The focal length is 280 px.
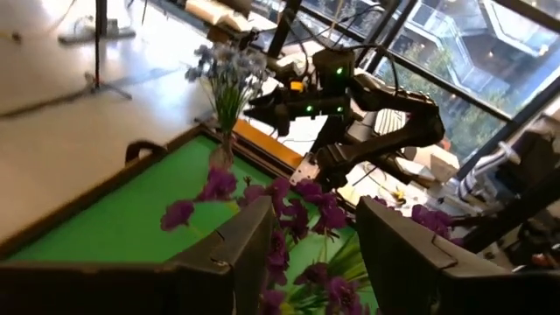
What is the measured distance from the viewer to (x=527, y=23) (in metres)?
2.526

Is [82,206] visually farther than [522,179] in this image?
No

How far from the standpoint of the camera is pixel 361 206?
102mm

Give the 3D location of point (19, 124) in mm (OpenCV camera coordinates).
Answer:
(-1482, -201, 1580)

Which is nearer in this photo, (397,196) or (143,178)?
(143,178)

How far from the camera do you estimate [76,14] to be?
2.727 m

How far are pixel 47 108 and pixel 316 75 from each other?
1.963 meters

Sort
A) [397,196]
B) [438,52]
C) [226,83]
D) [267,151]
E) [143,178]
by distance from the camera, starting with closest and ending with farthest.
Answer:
[226,83]
[143,178]
[267,151]
[397,196]
[438,52]

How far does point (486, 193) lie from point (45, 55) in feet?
11.567

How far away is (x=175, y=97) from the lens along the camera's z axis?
242.6 centimetres

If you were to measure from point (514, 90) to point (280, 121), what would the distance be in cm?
324.0

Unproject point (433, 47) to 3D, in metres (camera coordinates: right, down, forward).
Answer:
(1.563, -1.167, 2.910)

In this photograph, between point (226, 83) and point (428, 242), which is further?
point (226, 83)

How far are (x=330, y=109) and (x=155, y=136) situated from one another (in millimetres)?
1713

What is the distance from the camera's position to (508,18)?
2566 millimetres

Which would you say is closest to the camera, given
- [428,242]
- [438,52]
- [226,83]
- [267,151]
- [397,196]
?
[428,242]

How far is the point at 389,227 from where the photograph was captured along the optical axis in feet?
0.256

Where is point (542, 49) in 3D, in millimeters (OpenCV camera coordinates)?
(2365, -1011, 2561)

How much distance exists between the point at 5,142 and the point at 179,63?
177.1cm

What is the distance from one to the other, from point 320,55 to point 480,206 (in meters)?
2.384

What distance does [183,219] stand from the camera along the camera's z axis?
240mm

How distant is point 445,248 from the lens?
0.066 metres

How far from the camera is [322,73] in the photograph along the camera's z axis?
52.3 centimetres
